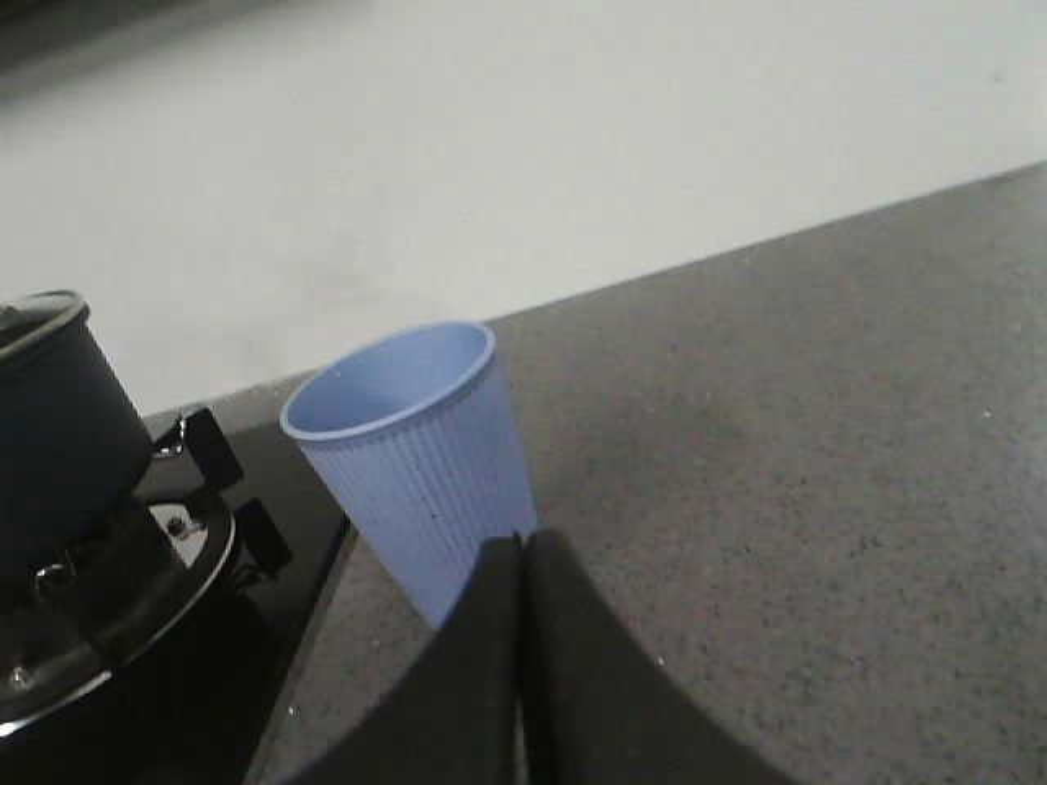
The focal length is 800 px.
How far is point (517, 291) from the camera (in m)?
0.614
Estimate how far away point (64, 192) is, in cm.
59.1
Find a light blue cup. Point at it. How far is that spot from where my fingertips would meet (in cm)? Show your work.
Where the fingertips would meet: pixel (534, 592), depth ≈ 11.7 cm
Light blue cup: pixel (404, 426), depth ≈ 25.8 cm
Ahead = object depth − fingertip depth = 25.8 − 11.7 = 14.1 cm
Right of the fingertips ≈ -4.1 cm
Down from the fingertips ≈ -1.6 cm
Total distance = √(ahead² + right² + down²) = √(14.1² + (-4.1)² + (-1.6)²) = 14.8 cm
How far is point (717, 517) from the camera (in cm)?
33.0
